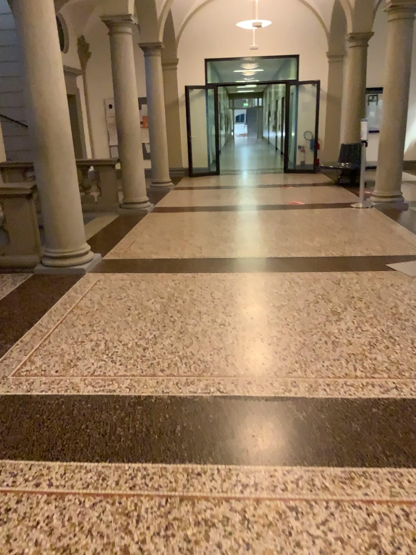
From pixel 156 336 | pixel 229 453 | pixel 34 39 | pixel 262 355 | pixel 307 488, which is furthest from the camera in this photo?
pixel 34 39

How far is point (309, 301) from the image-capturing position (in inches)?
150

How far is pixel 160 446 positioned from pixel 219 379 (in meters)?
0.65

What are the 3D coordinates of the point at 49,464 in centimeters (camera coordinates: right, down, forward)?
(-70, 85, 204)

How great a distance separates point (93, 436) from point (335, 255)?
337 cm

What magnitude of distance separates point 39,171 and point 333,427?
11.9ft

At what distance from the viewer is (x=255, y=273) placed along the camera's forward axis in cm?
451

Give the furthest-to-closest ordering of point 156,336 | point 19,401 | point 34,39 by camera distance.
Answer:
point 34,39 > point 156,336 > point 19,401

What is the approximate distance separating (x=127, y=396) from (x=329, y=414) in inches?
42.5

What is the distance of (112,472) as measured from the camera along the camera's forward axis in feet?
6.52

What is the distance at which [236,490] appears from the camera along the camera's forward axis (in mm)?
1893

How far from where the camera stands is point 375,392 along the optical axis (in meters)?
2.51

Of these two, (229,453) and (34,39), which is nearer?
(229,453)

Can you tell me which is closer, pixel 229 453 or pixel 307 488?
pixel 307 488

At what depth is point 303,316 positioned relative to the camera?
11.6ft

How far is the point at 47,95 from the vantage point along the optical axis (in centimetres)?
427

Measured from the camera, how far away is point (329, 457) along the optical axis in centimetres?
205

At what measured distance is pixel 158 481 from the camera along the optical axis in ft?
6.36

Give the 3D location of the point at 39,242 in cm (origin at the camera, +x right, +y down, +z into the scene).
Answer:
(-173, -29, 476)

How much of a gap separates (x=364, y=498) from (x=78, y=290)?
3.03 metres

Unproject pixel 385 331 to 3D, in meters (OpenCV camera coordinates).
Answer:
(1.24, 0.42, 3.20)

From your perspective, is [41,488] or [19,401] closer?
[41,488]

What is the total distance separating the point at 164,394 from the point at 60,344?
3.26 feet
